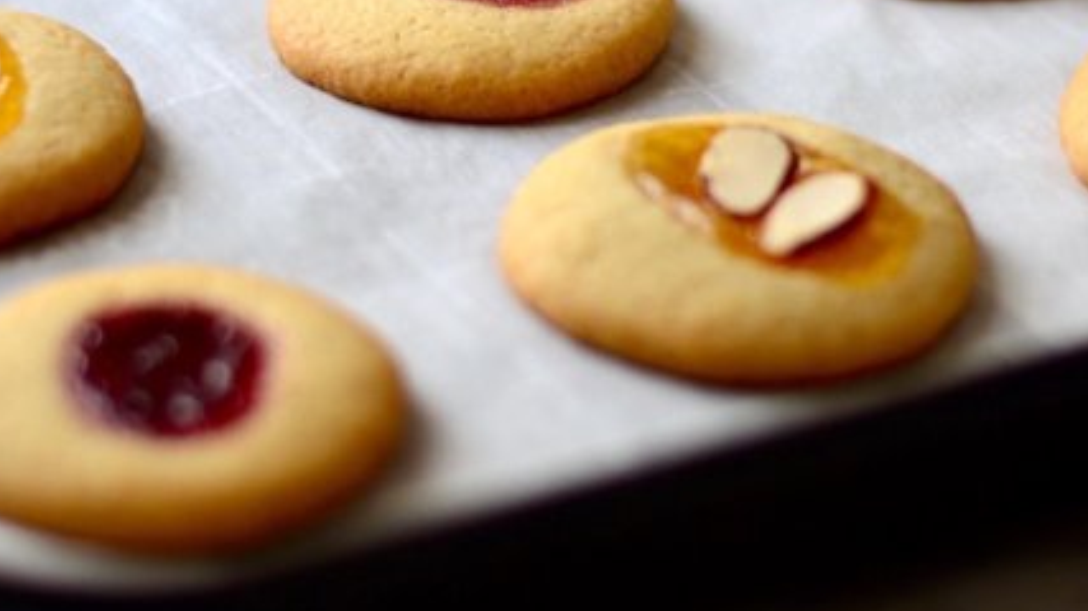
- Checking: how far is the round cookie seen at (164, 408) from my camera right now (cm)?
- 40.0 cm.
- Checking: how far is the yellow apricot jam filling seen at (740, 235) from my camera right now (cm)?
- 42.9 cm.
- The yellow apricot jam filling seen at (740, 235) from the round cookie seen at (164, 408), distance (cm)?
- 7.3 cm.
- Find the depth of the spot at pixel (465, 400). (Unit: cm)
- 40.9 cm.
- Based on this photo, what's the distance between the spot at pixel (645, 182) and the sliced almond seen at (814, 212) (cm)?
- 2.1 cm.
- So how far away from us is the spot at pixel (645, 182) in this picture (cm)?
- 43.7 cm.
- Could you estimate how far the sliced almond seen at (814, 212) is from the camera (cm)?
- 42.9 cm.
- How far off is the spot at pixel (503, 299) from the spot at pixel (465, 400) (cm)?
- 2.2 cm.
